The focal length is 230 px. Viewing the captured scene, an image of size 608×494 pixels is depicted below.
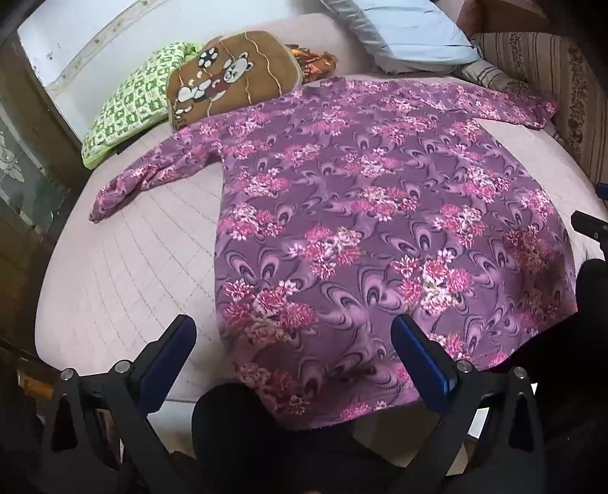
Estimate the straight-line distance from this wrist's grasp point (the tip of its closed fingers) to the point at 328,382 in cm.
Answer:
7.2

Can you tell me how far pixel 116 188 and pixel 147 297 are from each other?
0.912 ft

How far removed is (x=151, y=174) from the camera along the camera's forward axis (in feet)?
1.235

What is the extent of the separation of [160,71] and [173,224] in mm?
601

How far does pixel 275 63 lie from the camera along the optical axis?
0.440 meters

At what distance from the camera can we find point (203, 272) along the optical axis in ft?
0.803

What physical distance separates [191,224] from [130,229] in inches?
5.66

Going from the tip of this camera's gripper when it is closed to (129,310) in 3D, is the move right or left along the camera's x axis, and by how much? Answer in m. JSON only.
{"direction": "left", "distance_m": 0.207}

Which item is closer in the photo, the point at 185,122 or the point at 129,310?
the point at 129,310

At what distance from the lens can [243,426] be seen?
141 mm

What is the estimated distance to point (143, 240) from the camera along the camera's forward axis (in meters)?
0.304

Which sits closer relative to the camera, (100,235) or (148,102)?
(100,235)

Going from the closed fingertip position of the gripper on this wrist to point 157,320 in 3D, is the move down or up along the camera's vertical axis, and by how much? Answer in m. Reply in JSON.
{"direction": "down", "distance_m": 0.045}

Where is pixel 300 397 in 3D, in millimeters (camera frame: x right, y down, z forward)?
(4, 112, 150)

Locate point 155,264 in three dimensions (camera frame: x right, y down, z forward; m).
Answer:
(-0.181, 0.022, 0.267)

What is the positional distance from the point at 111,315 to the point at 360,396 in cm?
31.0

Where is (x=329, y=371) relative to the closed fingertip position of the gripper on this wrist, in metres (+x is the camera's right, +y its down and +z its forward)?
(0.025, 0.055, 0.022)

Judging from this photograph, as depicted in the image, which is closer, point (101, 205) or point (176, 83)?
point (101, 205)

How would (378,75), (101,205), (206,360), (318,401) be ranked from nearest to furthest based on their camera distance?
1. (318,401)
2. (206,360)
3. (101,205)
4. (378,75)

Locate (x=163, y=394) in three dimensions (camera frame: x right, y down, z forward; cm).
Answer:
(-4.9, 5.5, 6.5)

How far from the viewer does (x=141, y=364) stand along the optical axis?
0.203 feet

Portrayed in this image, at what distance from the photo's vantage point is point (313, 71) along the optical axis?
1.604 feet

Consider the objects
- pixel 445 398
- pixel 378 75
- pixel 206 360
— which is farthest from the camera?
pixel 378 75

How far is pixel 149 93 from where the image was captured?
1.561 ft

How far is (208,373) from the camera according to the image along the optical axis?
179 millimetres

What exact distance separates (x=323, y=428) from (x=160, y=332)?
0.187m

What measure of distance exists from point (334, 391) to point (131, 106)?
815mm
